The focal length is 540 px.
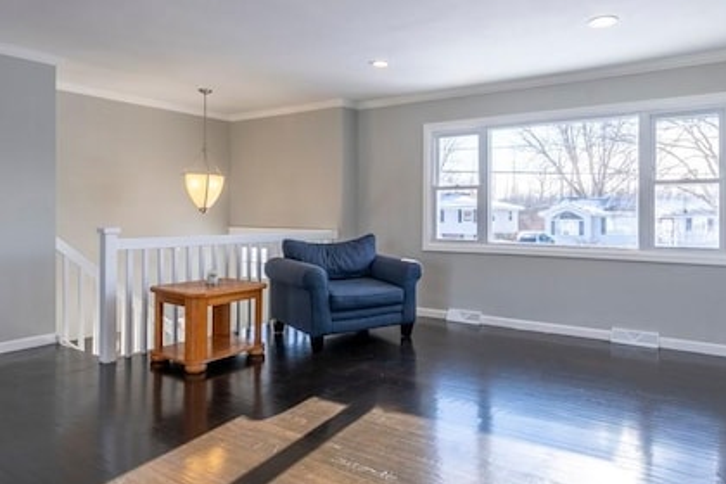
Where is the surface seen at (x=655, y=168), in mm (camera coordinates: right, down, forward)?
(2391, -599, 4190)

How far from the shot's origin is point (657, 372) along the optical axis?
3517 millimetres

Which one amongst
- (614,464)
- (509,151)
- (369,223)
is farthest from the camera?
(369,223)

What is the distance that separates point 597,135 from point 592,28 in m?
1.29

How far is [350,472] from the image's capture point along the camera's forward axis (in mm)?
2275

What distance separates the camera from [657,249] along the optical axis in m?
4.20

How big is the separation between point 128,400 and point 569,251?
3.51 metres

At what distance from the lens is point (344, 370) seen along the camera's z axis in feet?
12.3

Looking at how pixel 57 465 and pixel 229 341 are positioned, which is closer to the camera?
pixel 57 465

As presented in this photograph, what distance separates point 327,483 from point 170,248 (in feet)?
9.44

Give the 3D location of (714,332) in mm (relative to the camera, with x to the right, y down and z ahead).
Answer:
(2694, 694, 3917)

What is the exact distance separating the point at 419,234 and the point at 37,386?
11.3 feet

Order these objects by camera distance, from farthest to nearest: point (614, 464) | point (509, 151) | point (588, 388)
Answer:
point (509, 151) > point (588, 388) > point (614, 464)

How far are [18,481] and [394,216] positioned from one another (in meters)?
4.08

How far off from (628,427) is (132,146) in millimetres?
5462

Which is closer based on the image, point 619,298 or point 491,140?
point 619,298

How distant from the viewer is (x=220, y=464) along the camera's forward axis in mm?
2396

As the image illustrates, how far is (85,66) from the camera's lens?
189 inches

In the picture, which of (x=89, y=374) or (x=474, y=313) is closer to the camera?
(x=89, y=374)

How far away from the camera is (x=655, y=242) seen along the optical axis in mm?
4211

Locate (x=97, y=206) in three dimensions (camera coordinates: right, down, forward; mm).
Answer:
(-2672, -368, 5813)

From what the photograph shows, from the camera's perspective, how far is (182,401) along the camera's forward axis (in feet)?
10.5

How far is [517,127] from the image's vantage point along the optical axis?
4.99 meters
